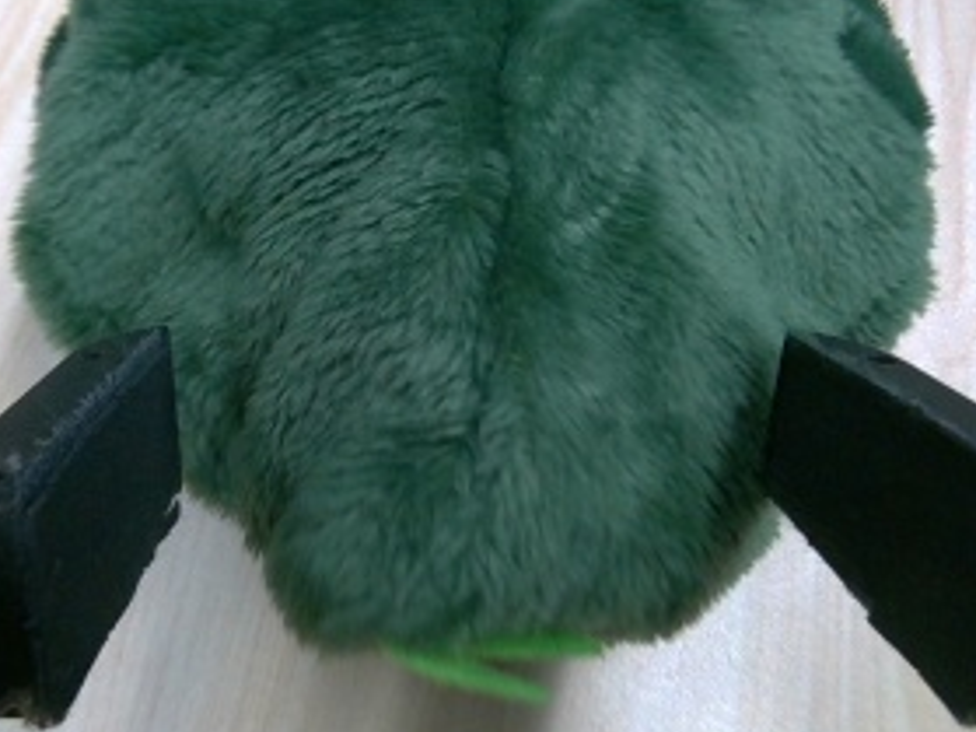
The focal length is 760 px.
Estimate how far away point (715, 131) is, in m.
0.10
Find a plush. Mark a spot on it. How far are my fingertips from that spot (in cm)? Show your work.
Where the fingertips would meet: pixel (470, 373), depth ≈ 11.4 cm
Plush: pixel (481, 155), depth ≈ 9.6 cm
Ahead = object depth − fingertip depth = 9.6 − 11.4 = -1.8 cm
Right of the fingertips ≈ 0.0 cm
Down from the fingertips ≈ -2.8 cm
Total distance = √(ahead² + right² + down²) = √((-1.8)² + 0.0² + (-2.8)²) = 3.3 cm
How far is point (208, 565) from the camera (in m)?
0.14
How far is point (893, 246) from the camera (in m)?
0.11
